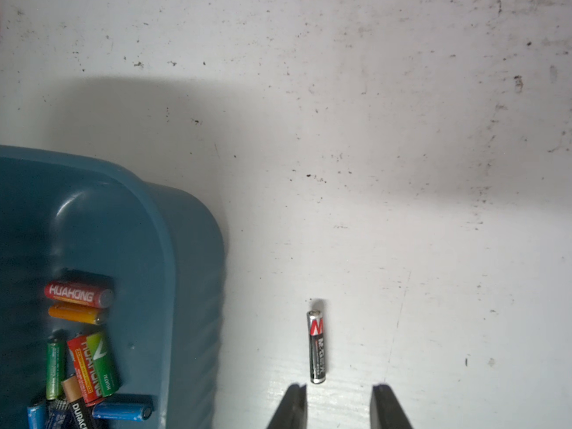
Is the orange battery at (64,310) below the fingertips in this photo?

No.

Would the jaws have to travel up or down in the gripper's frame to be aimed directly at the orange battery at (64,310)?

Shift down.

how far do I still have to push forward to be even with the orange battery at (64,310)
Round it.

0.11 m from the fingertips.

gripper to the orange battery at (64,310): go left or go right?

Left!

